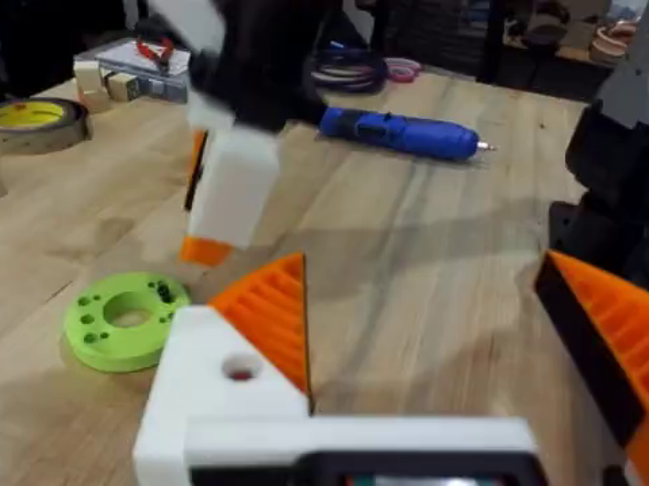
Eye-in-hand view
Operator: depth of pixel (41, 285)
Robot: Approximately 15.4 inches.
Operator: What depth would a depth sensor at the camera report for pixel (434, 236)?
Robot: Approximately 19.7 inches.
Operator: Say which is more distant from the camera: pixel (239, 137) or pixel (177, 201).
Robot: Pixel (177, 201).
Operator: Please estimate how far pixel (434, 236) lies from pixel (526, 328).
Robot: Approximately 5.2 inches.
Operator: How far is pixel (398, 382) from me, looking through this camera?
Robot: Approximately 13.8 inches.
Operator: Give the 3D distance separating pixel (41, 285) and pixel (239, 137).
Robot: Approximately 9.8 inches.
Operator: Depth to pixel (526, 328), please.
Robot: Approximately 16.0 inches.
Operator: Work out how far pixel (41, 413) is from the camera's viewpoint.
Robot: Approximately 11.9 inches.
